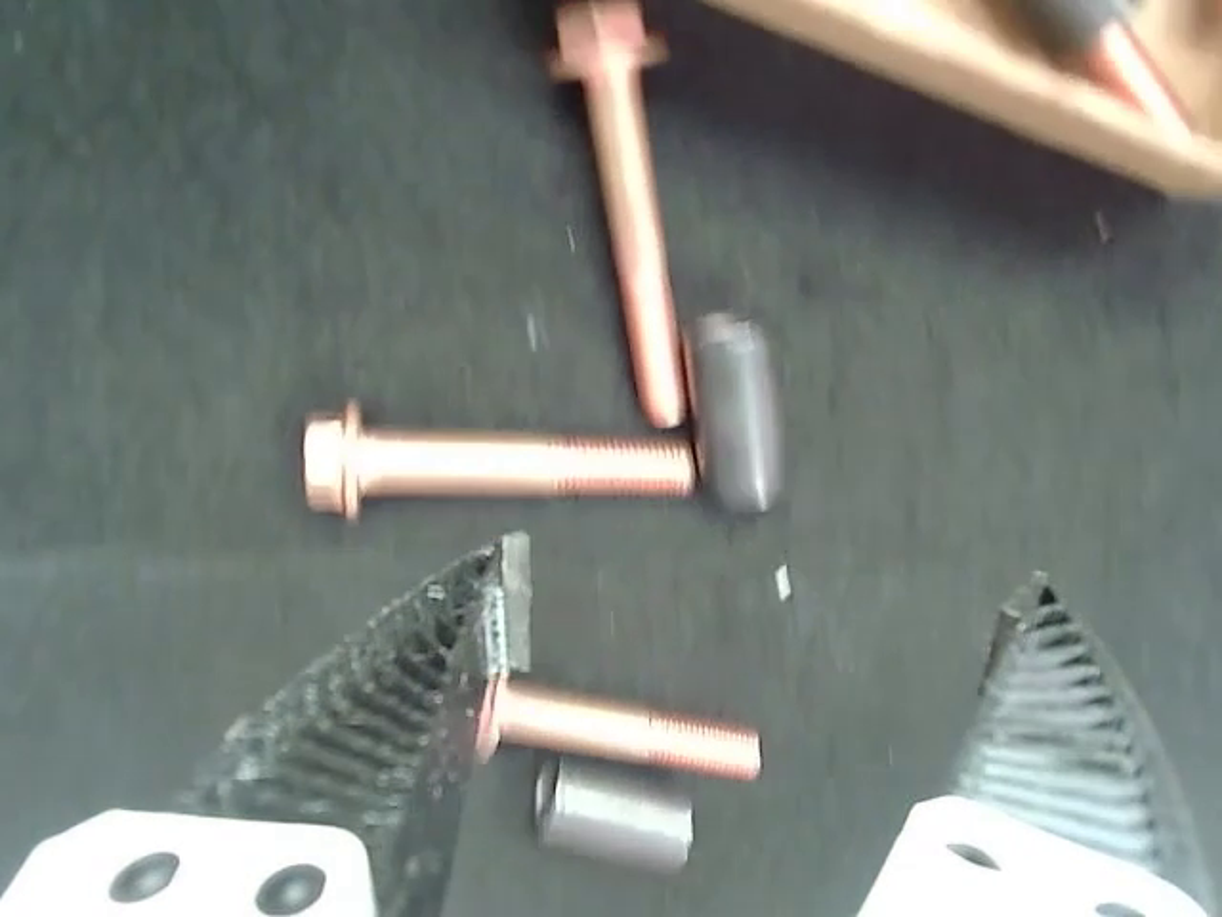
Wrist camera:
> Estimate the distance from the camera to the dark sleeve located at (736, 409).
About 6 inches.
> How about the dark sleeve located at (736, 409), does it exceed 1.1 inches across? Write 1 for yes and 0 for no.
0
